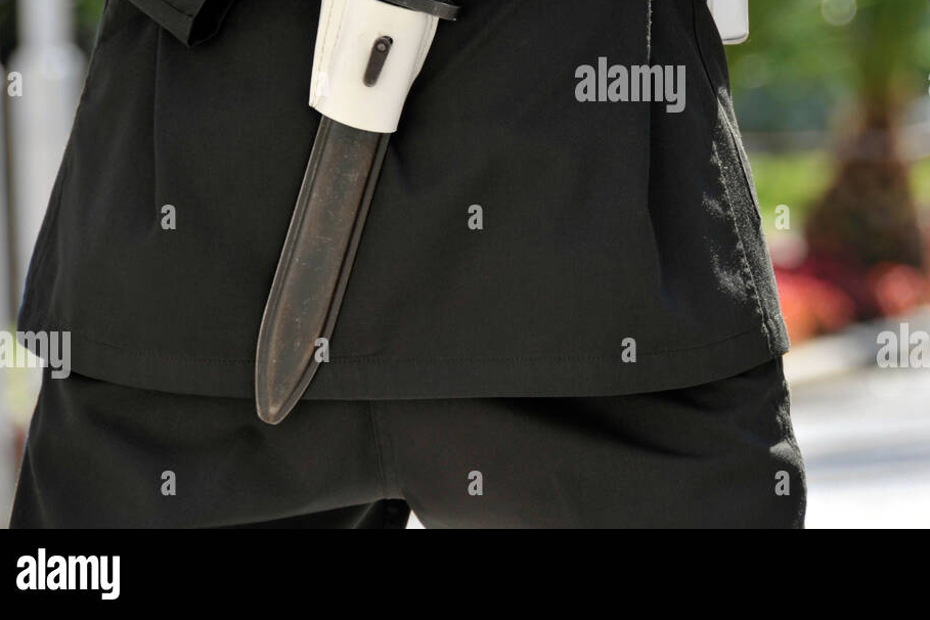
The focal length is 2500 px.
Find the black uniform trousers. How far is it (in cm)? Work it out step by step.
Pixel: (411, 459)
Edge pixels: (23, 459), (799, 459)
Apparent size = 799 - 23 = 776 px
Actual size: about 38.3 cm
Distance from the camera = focal length * actual size / apparent size = 2500 * 38.3 / 776 = 123.4 cm
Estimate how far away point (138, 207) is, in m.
1.247
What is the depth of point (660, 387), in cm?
122.1
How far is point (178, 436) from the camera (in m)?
1.238
